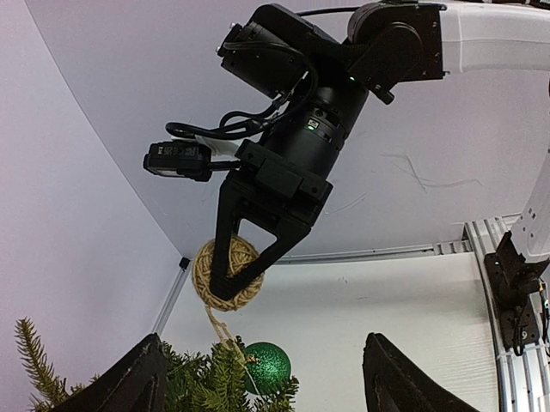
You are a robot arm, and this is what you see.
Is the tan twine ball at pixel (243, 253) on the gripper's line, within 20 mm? No
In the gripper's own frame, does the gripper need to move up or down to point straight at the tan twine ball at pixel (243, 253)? Go down.
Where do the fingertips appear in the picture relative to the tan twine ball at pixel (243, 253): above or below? The fingertips appear below the tan twine ball at pixel (243, 253) in the picture.
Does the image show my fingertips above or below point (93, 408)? The fingertips appear above point (93, 408) in the image.
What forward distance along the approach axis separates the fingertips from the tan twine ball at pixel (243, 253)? It's 106 mm.
